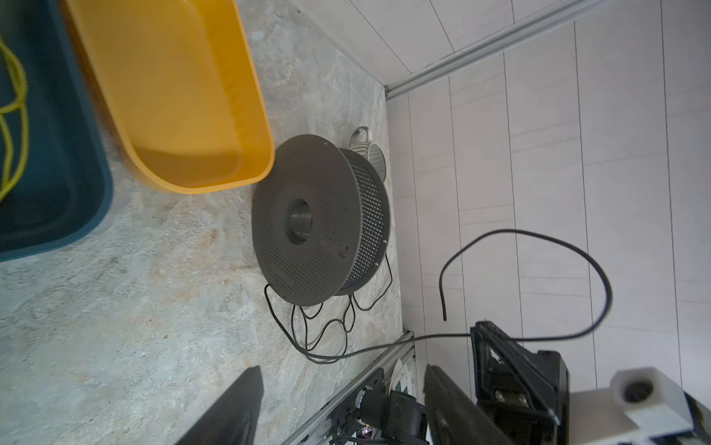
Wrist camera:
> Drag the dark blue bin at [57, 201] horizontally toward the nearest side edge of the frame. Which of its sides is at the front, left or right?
left
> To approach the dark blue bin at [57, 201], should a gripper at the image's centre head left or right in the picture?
left
